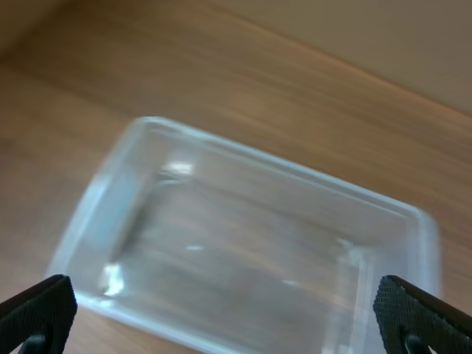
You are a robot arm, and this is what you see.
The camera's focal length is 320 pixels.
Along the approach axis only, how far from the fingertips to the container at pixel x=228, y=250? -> 23.1 cm.
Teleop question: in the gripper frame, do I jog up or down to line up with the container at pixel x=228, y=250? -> Down.
